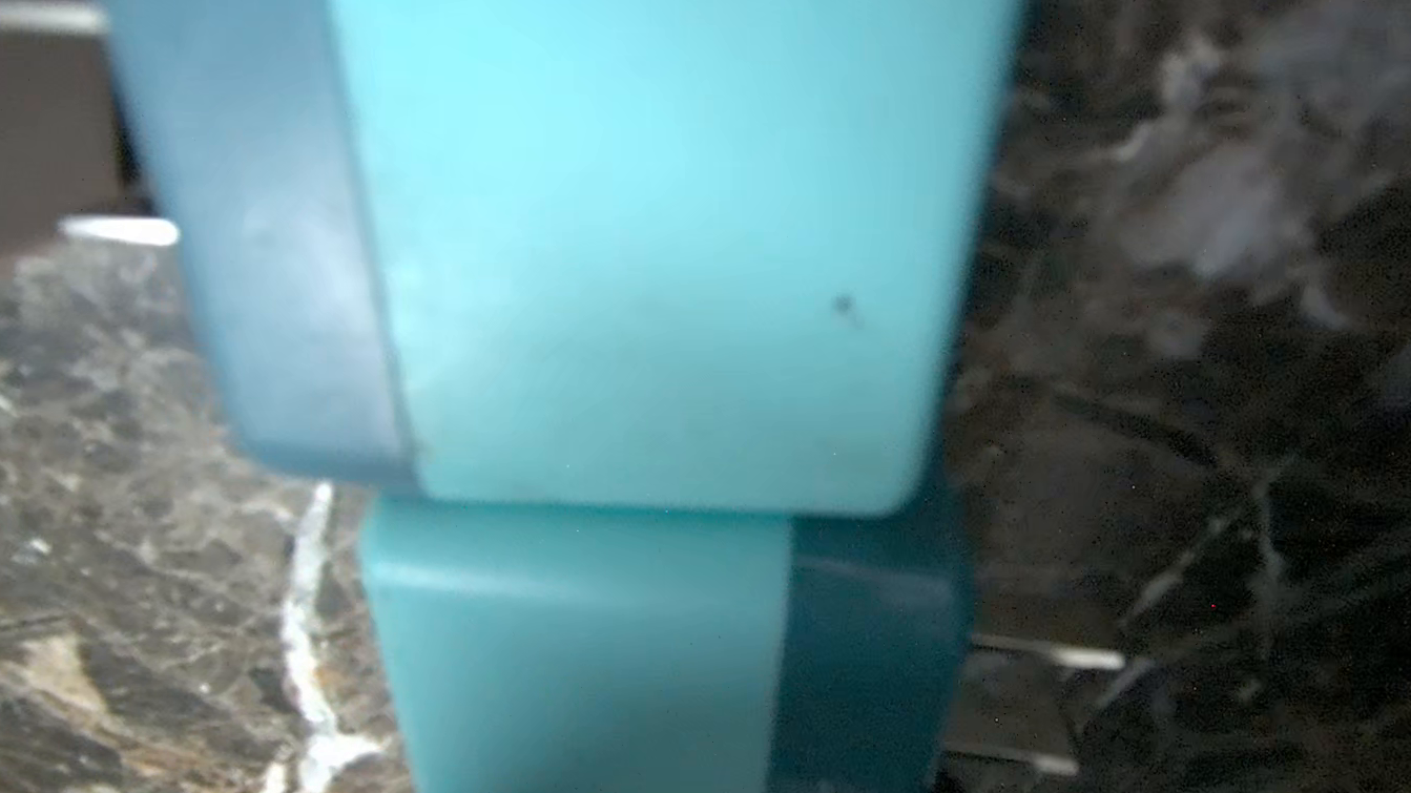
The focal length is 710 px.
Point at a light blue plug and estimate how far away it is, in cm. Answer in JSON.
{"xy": [654, 686], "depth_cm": 5.3}
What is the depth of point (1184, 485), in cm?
7.0
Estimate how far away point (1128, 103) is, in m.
0.056
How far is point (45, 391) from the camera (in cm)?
8.0
